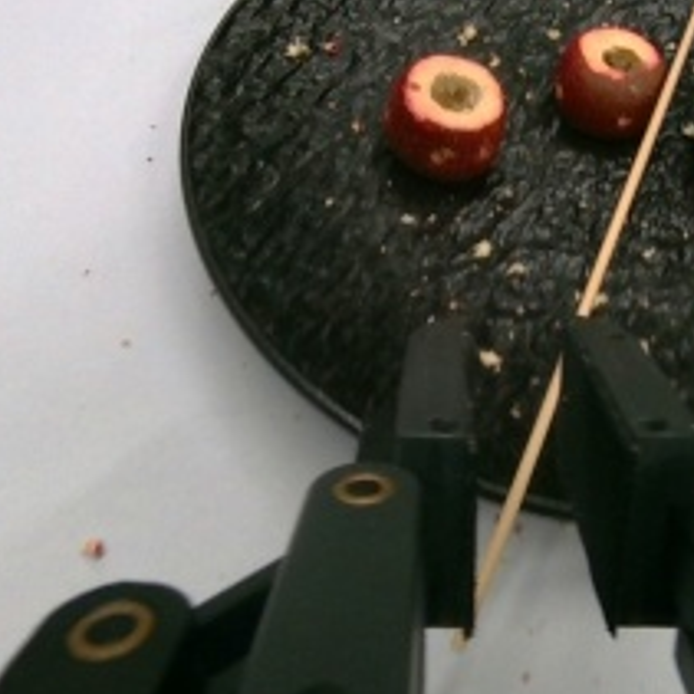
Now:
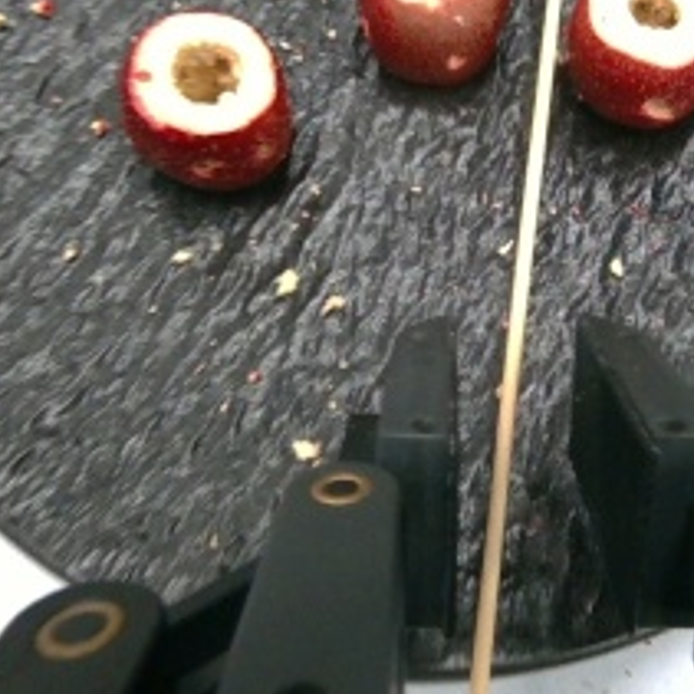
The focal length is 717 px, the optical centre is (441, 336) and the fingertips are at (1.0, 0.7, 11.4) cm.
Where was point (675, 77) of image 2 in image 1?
out of view
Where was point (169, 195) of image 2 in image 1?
[402, 179]
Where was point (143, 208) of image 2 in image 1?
[383, 184]
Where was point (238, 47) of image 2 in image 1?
[478, 80]
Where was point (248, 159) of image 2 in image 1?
[472, 156]
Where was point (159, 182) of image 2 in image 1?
[396, 169]
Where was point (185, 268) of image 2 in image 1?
[409, 227]
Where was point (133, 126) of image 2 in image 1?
[398, 118]
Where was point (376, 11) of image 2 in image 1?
[573, 77]
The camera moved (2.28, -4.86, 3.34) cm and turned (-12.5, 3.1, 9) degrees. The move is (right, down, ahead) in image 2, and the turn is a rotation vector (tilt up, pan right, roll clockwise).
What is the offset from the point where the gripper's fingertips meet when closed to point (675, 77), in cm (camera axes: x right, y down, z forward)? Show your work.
In image 1: out of view, so can't triangulate
Depth ≈ 12.8 cm
Right of the camera = (x - centre x) · depth / focal length = (675 - 441) · 12.8 / 717 = 4.2 cm
Down from the camera = (y - centre y) · depth / focal length = (77 - 336) · 12.8 / 717 = -4.6 cm
Offset = (right, down, depth) - fingertips = (4.2, -4.6, 12.8) - (1.0, 0.7, 11.4) = (3.2, -5.3, 1.4) cm
Between the fingers? no
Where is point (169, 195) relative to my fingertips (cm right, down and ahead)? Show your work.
In image 1: (402, 179)
Lens distortion: small
Without the rotation = (402, 179) rotated by (12.5, -3.1, -9) degrees = (319, 15)
Shift in y = 15 - 195 = -180 px
Pixels from centre = 15 - 336 = -321 px
Depth = (focal length · move down - pixels from centre · move ahead) / shift = (717 · (-4.86) - (-321) · 3.34) / (-180) = (-3484.62 - (-1072.14)) / (-180) = -2412.48 / (-180) = 13.4 cm
Right of the camera = (x - centre x) · depth / focal length = (169 - 441) · 13.4 / 717 = -5.1 cm
Down from the camera = (y - centre y) · depth / focal length = (195 - 336) · 13.4 / 717 = -2.6 cm
Offset = (right, down, depth) - fingertips = (-5.1, -2.6, 13.4) - (1.0, 0.7, 11.4) = (-6.1, -3.3, 2.0) cm
Between the fingers? no
